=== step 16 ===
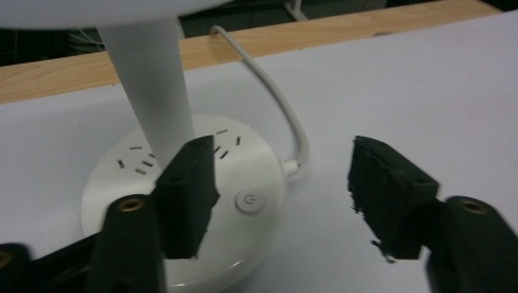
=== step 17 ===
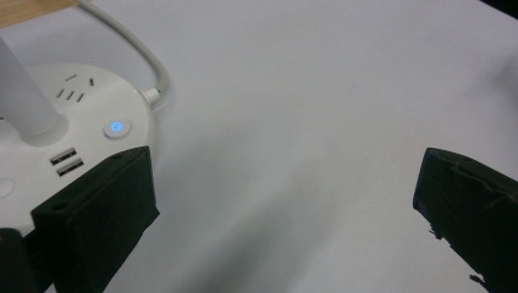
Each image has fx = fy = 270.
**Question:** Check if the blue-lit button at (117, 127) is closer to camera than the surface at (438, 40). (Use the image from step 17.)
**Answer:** Yes

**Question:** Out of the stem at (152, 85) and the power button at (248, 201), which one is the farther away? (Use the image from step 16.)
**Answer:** The power button is the farther one.

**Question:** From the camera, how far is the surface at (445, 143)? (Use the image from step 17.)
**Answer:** About 24.2 centimetres from the camera.

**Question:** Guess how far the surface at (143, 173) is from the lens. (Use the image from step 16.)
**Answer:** It's 15.7 centimetres away.

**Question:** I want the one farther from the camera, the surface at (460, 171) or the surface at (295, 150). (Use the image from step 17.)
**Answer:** The surface at (295, 150) is the more distant one.

